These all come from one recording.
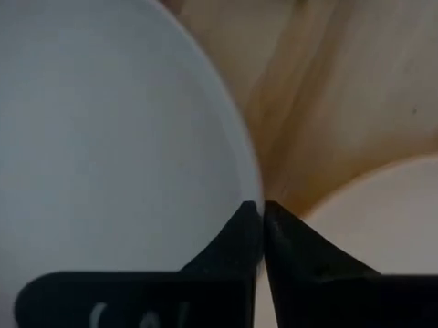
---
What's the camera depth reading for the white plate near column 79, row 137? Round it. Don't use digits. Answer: six inches
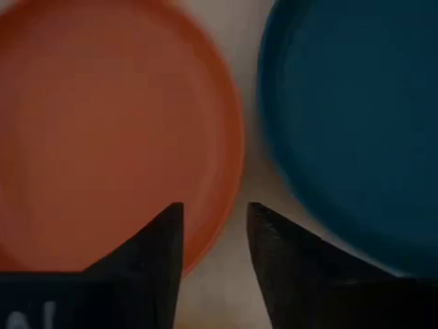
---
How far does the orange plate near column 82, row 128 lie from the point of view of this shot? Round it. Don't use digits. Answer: seven inches
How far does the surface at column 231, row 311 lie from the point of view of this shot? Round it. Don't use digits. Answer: seven inches
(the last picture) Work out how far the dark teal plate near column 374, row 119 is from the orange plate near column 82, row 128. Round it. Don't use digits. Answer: seven inches
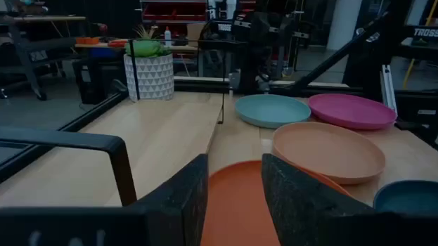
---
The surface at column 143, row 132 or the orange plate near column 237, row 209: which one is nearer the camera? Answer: the orange plate near column 237, row 209
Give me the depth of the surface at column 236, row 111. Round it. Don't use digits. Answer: twenty-two inches
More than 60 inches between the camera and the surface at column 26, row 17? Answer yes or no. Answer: yes
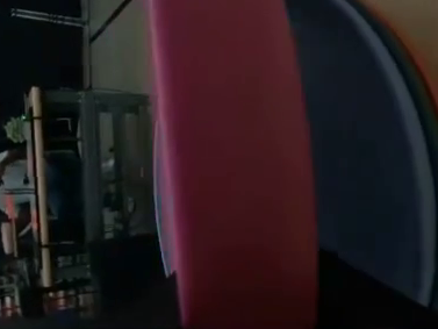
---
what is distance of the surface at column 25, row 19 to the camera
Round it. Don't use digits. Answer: one hundred twenty-one inches
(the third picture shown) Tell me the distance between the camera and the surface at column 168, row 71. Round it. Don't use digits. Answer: twenty-six inches
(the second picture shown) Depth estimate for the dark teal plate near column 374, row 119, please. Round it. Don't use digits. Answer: seven inches
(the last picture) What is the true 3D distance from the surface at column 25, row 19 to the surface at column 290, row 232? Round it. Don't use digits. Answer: one hundred forty inches
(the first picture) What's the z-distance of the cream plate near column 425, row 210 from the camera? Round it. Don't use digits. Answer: five inches
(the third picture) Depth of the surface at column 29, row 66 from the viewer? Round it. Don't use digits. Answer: one hundred seventeen inches
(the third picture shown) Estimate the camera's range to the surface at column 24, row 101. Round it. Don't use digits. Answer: one hundred sixteen inches
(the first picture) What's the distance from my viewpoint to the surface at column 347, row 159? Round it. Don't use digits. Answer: five inches
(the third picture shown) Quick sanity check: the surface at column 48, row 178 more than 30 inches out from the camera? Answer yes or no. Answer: no
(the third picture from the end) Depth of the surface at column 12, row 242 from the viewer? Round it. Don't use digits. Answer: seven inches
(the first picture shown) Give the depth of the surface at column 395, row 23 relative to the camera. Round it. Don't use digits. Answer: four inches
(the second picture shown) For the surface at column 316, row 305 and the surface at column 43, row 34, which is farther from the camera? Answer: the surface at column 43, row 34
